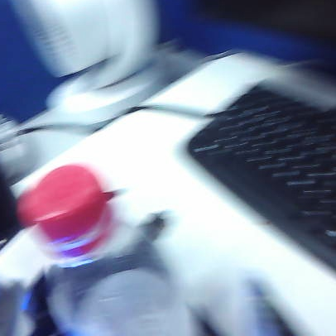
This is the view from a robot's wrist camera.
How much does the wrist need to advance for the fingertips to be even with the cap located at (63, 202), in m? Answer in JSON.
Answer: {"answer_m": 0.044}
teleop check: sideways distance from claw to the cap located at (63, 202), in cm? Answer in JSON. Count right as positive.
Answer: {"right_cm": -3.1}
